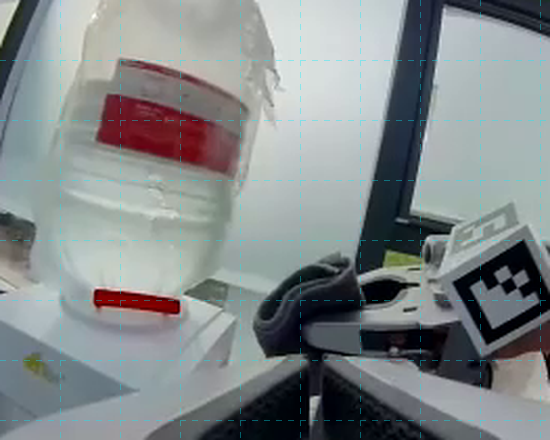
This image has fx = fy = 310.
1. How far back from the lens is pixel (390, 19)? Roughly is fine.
approximately 85 cm
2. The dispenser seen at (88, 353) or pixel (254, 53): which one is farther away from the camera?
pixel (254, 53)
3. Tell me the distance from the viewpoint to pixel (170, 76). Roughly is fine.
approximately 33 cm
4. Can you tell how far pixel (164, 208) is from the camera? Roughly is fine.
approximately 35 cm
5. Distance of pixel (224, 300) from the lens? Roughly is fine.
approximately 104 cm
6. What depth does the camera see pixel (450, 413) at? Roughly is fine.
approximately 6 cm
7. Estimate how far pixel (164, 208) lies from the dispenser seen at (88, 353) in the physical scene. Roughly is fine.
approximately 18 cm
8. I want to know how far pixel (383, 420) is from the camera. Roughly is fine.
approximately 7 cm
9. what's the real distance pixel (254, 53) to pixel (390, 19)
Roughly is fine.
approximately 73 cm
